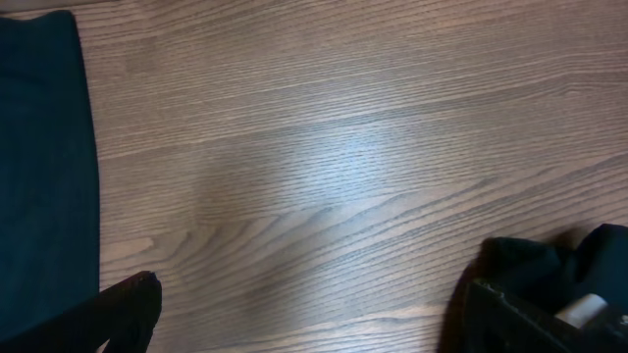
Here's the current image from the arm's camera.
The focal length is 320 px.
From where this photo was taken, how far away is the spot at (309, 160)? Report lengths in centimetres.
The spot at (309, 160) sits 34.1 centimetres from the camera.
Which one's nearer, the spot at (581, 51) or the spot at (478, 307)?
Depth-wise, of the spot at (581, 51) and the spot at (478, 307), the nearer is the spot at (478, 307).
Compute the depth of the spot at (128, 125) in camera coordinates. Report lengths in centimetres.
The camera is separated from the spot at (128, 125) by 33.0 centimetres.
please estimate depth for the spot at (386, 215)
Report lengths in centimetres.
The z-distance from the camera to the spot at (386, 215) is 34.2 centimetres.
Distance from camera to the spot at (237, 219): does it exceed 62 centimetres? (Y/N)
N
